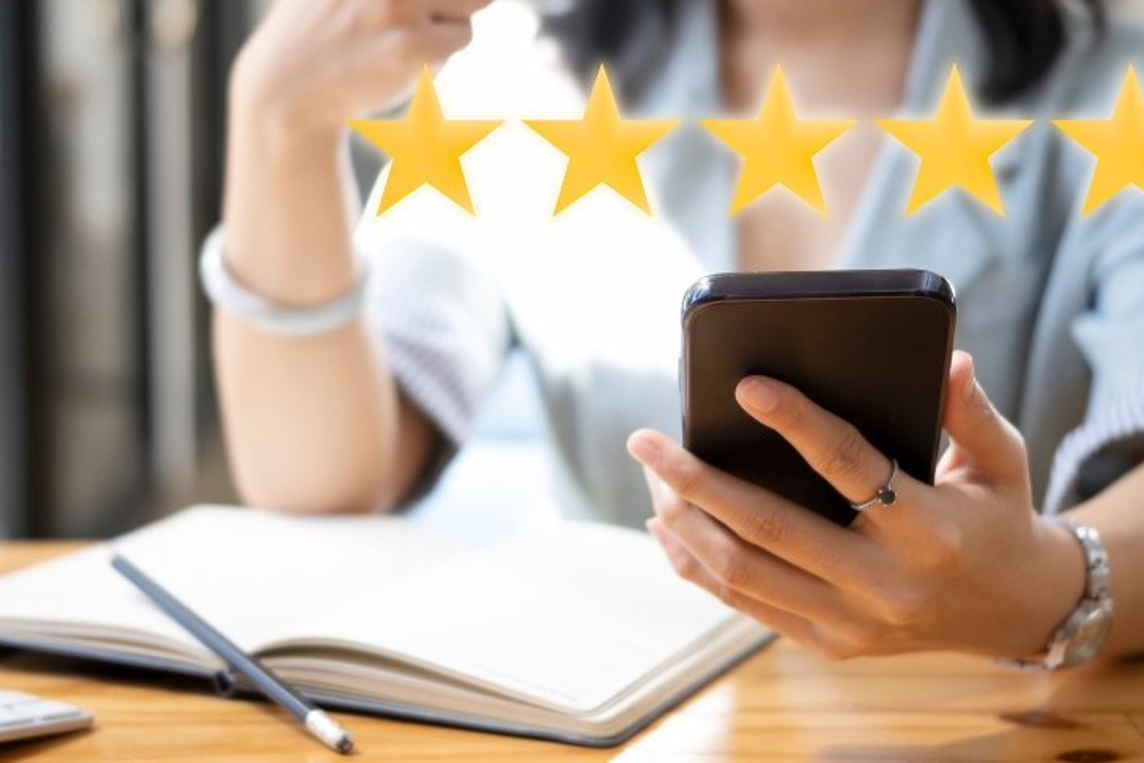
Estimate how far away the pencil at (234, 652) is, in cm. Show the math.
Edge pixels: (110, 557), (352, 751)
Actual size across the line of sight ≈ 14.6 cm
Size in the image = √((352 − 110)² + (751 − 557)²) = 310 px
Focal length ≈ 1510 px
Distance from the camera = focal length × actual size ÷ size in the image = 1510 × 14.6 ÷ 310 = 71.1 cm
